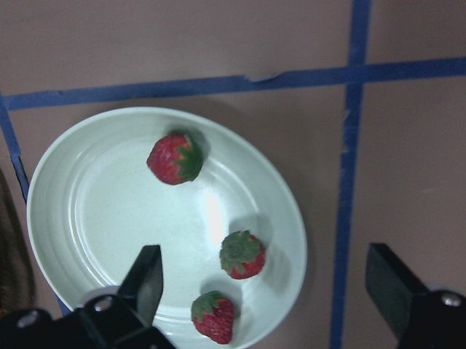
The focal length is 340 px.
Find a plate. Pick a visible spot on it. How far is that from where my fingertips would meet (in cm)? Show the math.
Where the fingertips would meet: at (263, 255), depth ~ 15.9 cm
Plate: at (99, 206), depth ~ 24.9 cm
Forward = object depth - fingertip depth = 24.9 - 15.9 = 9.0 cm
Right of the fingertips ~ -11.3 cm
Down from the fingertips ~ -1.4 cm
Total distance = sqrt(forward**2 + right**2 + down**2) = sqrt(9.0**2 + (-11.3)**2 + (-1.4)**2) = 14.5 cm
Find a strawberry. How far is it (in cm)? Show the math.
Position in the image: (243, 251)
Edges: (240, 231), (244, 278)
Apparent size = sqrt((244 - 240)**2 + (278 - 231)**2) = 47 px
Real size ~ 3.1 cm
Depth = focal length * real size / apparent size = 340 * 3.1 / 47 = 22.4 cm
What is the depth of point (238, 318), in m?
0.260
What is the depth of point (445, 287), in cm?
23.5
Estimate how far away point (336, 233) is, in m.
0.236
